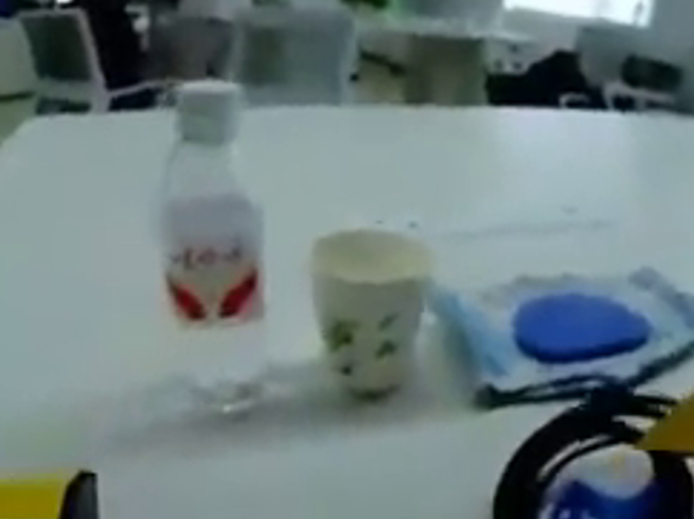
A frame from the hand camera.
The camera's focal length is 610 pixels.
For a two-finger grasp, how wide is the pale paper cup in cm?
5.9
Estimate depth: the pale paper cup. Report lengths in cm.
34.1
